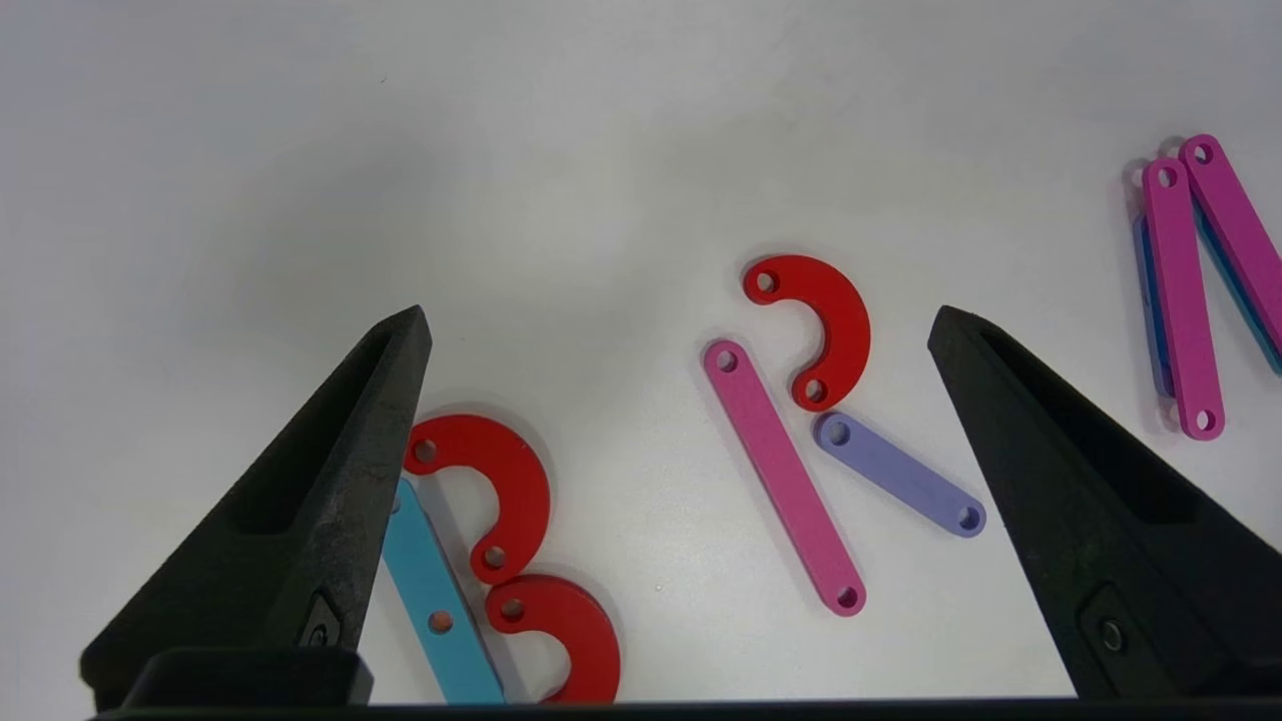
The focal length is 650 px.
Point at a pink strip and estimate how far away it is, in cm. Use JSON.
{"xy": [727, 367], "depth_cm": 27.6}
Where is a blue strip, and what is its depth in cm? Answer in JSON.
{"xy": [412, 549], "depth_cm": 24.9}
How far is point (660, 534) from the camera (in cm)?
27.1
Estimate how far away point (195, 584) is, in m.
0.07
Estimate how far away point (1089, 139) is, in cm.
30.0
